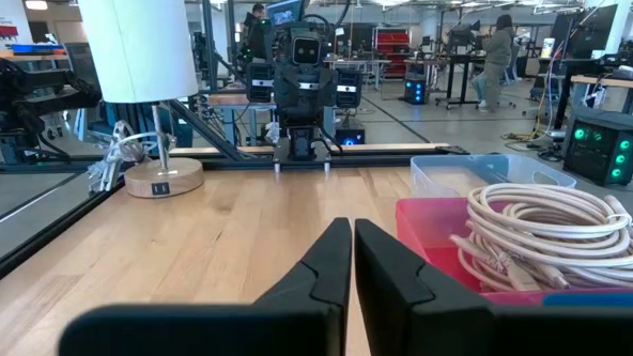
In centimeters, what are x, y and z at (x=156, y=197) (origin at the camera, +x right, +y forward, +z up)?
(-28.3, 61.8, -3.4)

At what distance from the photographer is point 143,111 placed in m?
0.697

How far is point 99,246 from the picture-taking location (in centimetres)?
46.8

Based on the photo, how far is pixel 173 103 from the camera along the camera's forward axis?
0.680 meters

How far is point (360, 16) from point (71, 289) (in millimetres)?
5476

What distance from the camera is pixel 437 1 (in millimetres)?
5033

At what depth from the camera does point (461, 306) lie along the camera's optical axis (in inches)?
2.26

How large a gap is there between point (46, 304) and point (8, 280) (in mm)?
84

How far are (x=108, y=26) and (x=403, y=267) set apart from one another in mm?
611

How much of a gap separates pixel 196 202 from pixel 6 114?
0.459 meters

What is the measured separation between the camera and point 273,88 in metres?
0.574

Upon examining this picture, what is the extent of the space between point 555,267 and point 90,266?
0.494 m

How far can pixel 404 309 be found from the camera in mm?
64

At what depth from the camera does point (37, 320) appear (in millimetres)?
341

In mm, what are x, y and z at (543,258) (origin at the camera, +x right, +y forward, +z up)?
(191, 287, -67)

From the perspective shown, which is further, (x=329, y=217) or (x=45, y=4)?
(x=45, y=4)

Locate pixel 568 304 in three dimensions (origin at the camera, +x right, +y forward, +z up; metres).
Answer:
(0.197, 0.267, -0.099)

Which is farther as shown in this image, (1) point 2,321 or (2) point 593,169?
(2) point 593,169

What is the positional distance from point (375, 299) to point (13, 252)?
547 mm

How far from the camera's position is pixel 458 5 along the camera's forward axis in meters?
4.983

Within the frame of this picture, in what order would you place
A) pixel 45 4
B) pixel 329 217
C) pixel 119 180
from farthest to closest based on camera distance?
1. pixel 45 4
2. pixel 119 180
3. pixel 329 217

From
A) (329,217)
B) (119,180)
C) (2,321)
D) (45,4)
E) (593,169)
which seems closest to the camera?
(2,321)

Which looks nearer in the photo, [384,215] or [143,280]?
[143,280]
